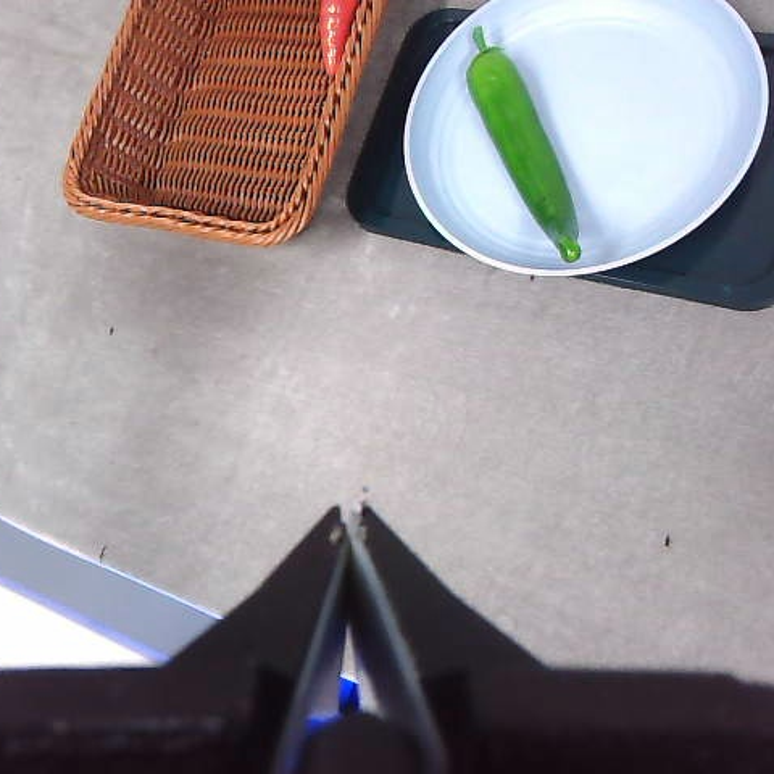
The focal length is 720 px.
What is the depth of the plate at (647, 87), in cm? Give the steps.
Real span: about 19.5 cm
Opposite edges: (405, 137), (761, 137)
Span in pixels = 761 - 405 = 356 px
Distance = focal length * real span / span in pixels = 720 * 19.5 / 356 = 39.4 cm
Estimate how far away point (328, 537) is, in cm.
11.3
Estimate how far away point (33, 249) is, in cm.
58.2
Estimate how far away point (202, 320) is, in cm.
50.9
